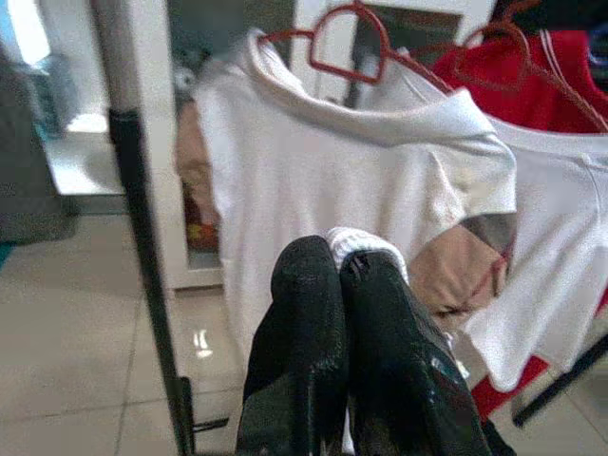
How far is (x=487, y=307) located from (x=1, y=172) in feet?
3.732

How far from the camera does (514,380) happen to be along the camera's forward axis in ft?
1.443

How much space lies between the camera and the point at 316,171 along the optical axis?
429mm

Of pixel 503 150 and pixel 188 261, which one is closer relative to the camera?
pixel 503 150

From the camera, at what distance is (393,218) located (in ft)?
1.315

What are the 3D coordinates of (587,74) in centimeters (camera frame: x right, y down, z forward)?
(29.9, -16.5, 41.6)

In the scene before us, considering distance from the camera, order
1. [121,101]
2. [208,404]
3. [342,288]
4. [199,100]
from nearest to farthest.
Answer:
[342,288] < [121,101] < [199,100] < [208,404]

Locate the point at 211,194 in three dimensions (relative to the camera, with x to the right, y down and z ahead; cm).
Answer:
(-12.7, -4.4, 50.9)

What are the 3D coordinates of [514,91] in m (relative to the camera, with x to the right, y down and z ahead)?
(0.236, -0.157, 0.445)

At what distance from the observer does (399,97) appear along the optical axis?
1.591 feet

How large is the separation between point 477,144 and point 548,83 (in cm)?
18.5

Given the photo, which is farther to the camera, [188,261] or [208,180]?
[188,261]

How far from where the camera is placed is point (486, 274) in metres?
0.361

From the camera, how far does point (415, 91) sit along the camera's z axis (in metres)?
0.469

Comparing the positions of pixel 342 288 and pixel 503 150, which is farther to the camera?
pixel 503 150

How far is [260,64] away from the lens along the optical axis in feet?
1.309

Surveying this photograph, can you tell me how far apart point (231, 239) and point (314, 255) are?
47.1 cm

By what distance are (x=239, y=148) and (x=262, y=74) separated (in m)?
0.098

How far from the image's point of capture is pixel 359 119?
0.367 m

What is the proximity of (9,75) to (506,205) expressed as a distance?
41.95 inches

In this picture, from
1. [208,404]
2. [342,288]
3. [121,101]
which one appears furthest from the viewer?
[208,404]

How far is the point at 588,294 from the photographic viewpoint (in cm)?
39.2
